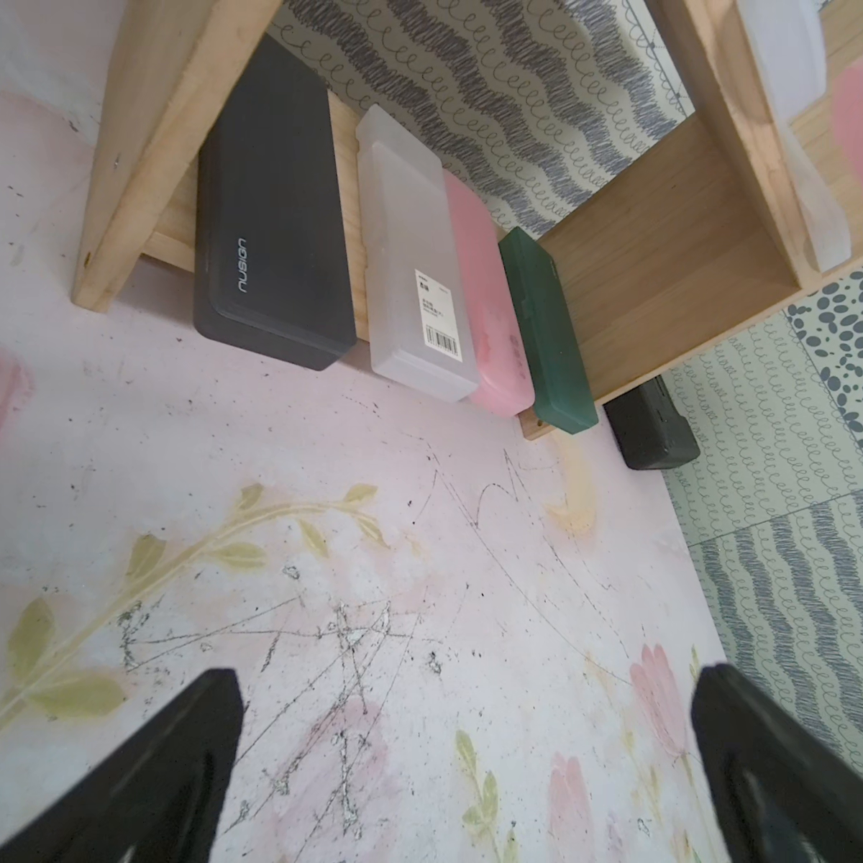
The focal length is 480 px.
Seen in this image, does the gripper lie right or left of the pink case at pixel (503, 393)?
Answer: Left.
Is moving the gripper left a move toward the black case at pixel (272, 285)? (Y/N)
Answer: Y.
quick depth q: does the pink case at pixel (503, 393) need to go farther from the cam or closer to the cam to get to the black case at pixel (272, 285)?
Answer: Closer.
